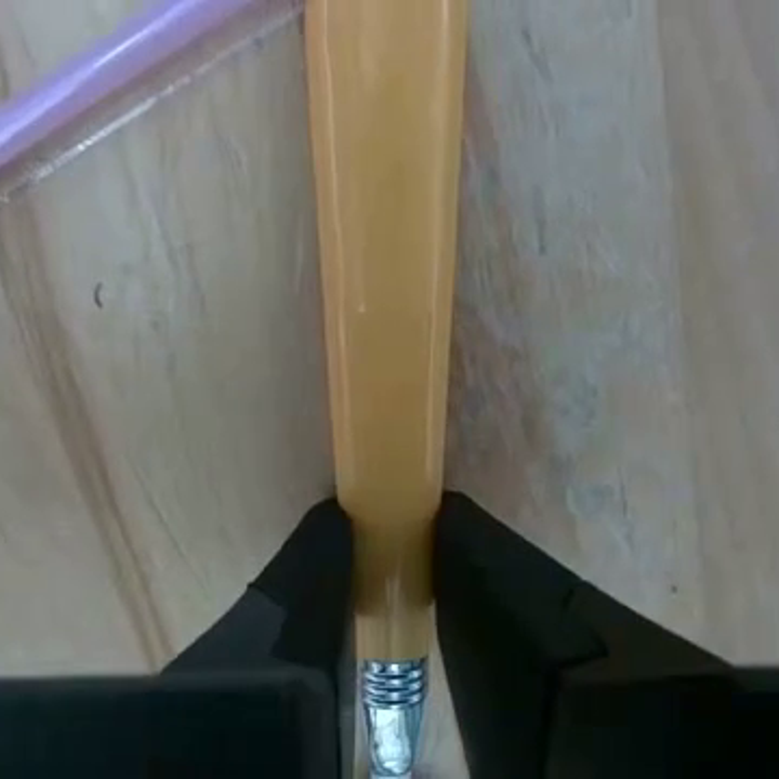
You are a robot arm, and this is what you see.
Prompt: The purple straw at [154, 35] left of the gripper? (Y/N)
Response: Y

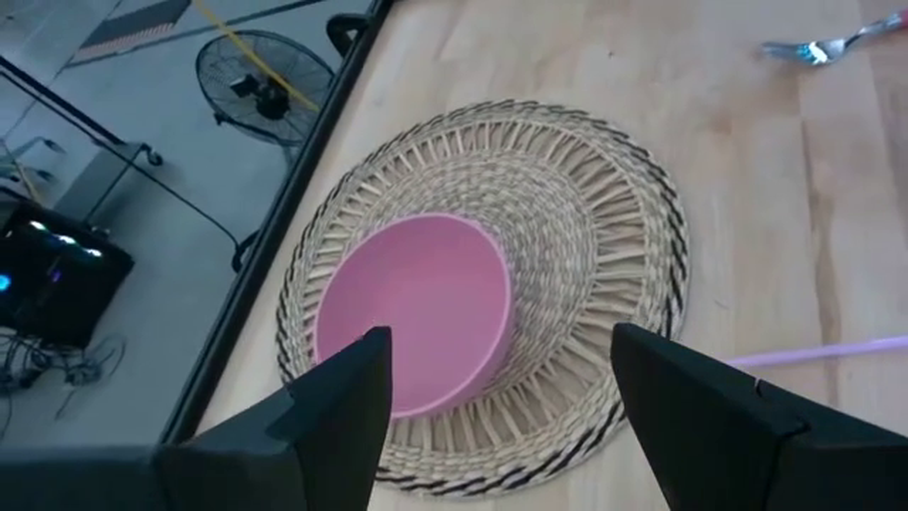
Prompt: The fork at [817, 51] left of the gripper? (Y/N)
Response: N

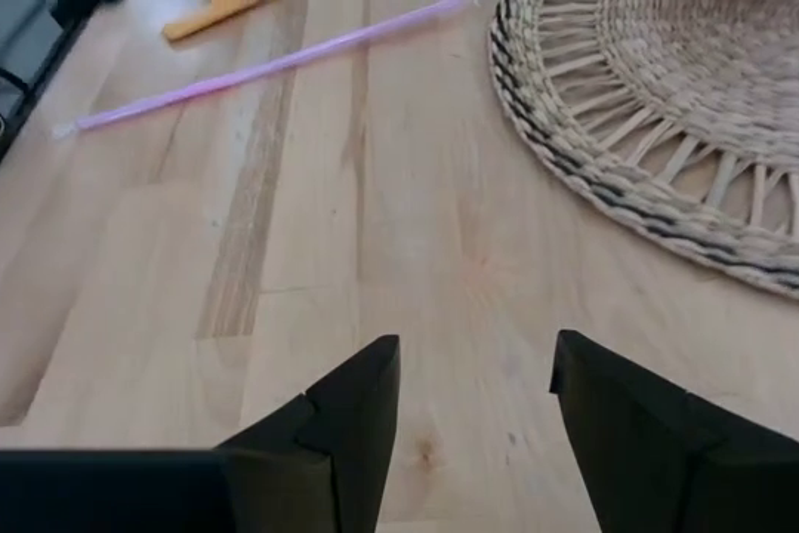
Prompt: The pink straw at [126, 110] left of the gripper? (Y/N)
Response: Y

